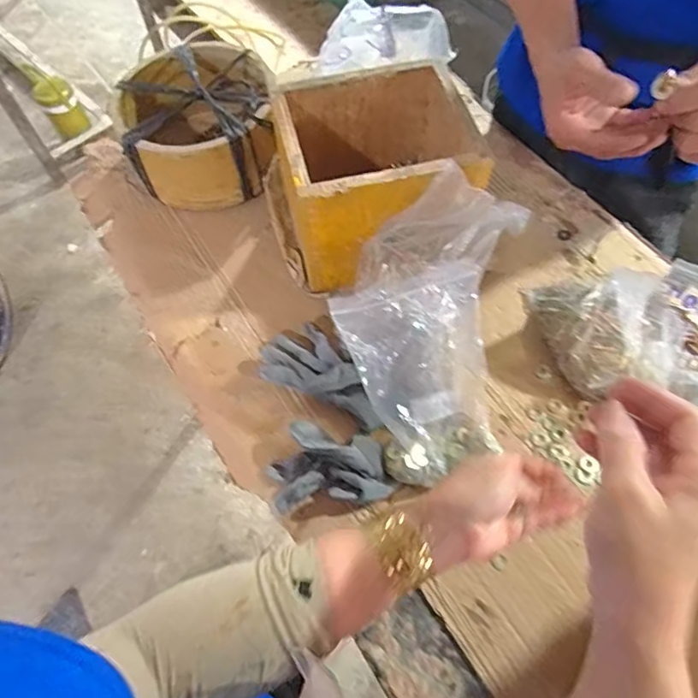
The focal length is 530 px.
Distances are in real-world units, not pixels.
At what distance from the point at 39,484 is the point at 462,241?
1.364 m

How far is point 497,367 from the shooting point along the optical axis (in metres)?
0.623

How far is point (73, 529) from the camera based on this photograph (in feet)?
4.497

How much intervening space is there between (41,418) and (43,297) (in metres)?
0.423

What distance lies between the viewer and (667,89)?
453 mm

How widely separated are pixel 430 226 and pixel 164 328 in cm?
35.4

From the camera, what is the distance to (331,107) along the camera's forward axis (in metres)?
0.637

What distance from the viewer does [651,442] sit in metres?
0.309

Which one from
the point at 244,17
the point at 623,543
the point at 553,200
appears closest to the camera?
the point at 623,543

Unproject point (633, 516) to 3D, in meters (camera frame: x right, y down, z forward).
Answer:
(0.134, 0.079, 0.249)

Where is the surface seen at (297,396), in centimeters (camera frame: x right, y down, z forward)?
(-6.1, 5.6, 62.1)

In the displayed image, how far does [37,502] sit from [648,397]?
5.061 ft

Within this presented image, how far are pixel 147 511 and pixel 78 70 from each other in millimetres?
2008

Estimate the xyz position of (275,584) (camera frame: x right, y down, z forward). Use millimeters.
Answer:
(-46, 149, 333)

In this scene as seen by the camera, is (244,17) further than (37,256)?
Yes

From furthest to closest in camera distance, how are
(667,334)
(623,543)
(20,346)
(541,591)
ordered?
1. (20,346)
2. (667,334)
3. (541,591)
4. (623,543)

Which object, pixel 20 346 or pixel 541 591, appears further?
pixel 20 346

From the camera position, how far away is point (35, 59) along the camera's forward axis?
2.271 m

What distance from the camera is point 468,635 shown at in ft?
1.642

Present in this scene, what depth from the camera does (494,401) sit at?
60.9cm

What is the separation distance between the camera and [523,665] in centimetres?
48.6

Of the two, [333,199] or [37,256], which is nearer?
[333,199]

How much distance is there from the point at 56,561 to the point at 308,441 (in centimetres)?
115.6
